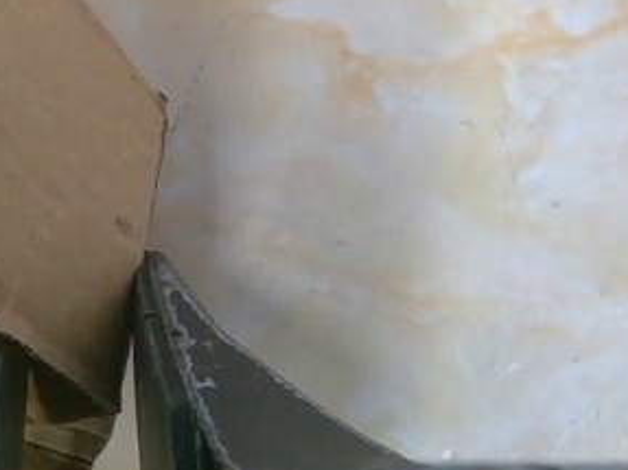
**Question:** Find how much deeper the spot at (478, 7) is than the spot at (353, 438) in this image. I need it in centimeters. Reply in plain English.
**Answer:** 8.1 centimeters, approximately.

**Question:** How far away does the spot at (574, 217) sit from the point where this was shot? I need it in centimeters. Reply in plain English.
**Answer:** That's 16.0 centimeters.

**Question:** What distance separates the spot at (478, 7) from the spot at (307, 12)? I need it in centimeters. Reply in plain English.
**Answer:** ~2.8 centimeters

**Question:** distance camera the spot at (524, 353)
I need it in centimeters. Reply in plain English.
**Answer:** 15.8 centimeters or so.

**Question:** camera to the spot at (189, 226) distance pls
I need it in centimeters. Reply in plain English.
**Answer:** It's 16.6 centimeters away.

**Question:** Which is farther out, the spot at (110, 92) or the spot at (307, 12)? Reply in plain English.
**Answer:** That's the spot at (307, 12).

